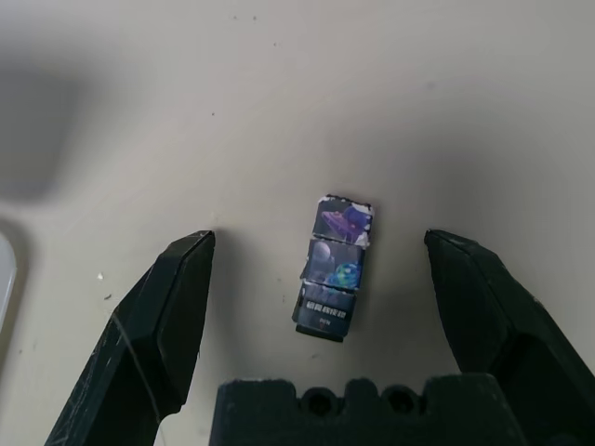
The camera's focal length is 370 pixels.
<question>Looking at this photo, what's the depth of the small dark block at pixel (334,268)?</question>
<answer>10.6 cm</answer>
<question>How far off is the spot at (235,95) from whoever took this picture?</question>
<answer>13.1 cm</answer>
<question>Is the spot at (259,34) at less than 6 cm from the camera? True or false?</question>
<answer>false</answer>
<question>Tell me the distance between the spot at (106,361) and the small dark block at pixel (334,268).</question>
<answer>6.1 cm</answer>
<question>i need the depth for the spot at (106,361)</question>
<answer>7.0 cm</answer>
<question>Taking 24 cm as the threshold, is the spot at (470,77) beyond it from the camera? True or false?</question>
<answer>false</answer>
